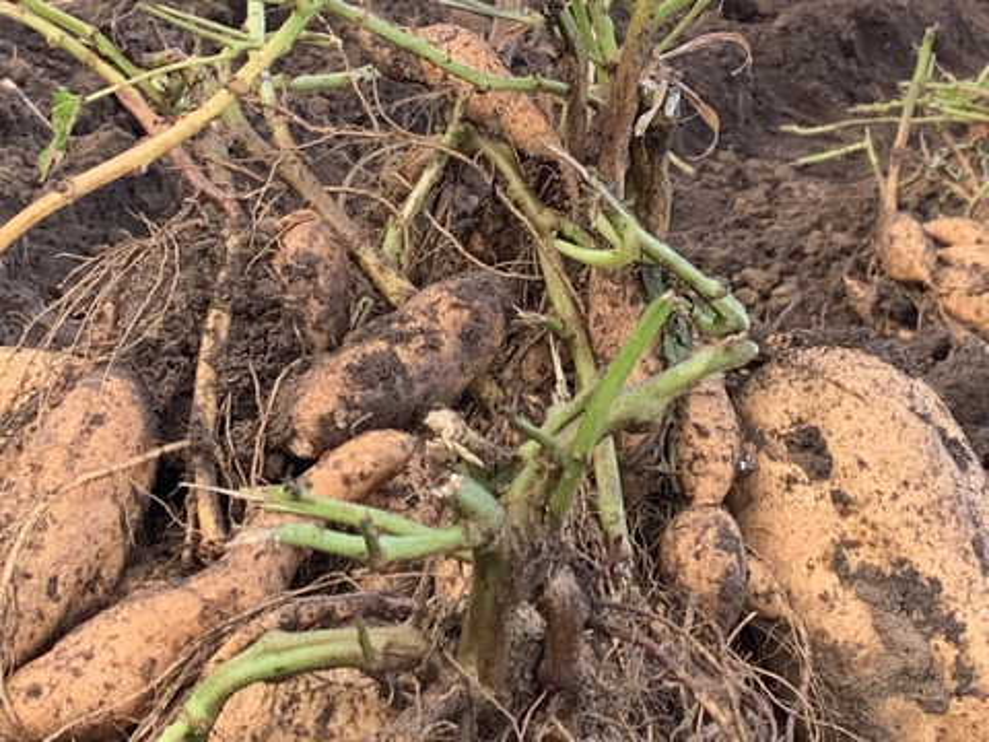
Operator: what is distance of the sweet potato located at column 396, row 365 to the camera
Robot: 116.3 cm
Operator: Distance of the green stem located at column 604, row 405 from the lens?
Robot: 89.1 cm
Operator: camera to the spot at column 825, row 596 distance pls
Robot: 124.3 cm
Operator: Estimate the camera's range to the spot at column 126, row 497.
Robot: 113.8 cm
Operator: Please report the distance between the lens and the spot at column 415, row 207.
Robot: 128.7 cm
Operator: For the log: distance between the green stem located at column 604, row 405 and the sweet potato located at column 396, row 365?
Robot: 29.2 cm
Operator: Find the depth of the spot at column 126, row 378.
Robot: 117.0 cm
